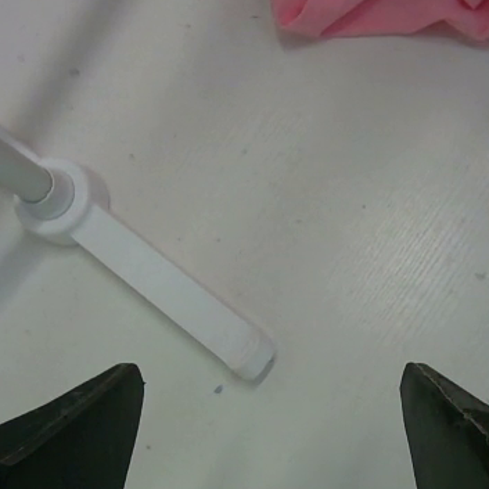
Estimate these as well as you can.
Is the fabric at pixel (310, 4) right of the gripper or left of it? right
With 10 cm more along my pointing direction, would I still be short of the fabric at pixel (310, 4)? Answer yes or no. yes
